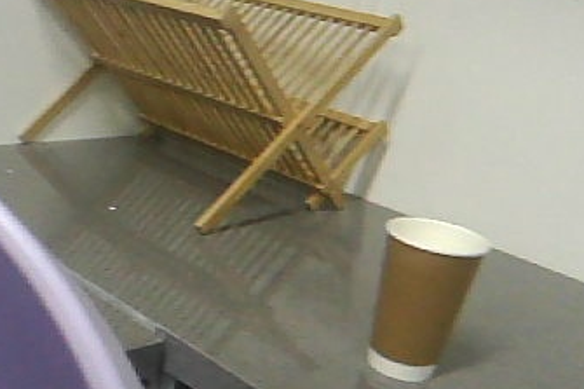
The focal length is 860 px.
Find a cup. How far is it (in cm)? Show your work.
Position in the image: (431, 257)
Endpoints: (416, 381), (440, 222)
Span in pixels = √((440 - 416)² + (381 - 222)²) = 161 px
Real span ≈ 14.6 cm
Distance from the camera = focal length × real span / span in pixels = 860 × 14.6 / 161 = 78.0 cm
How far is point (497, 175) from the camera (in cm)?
119.2
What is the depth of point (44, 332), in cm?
13.3
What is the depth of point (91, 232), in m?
1.027
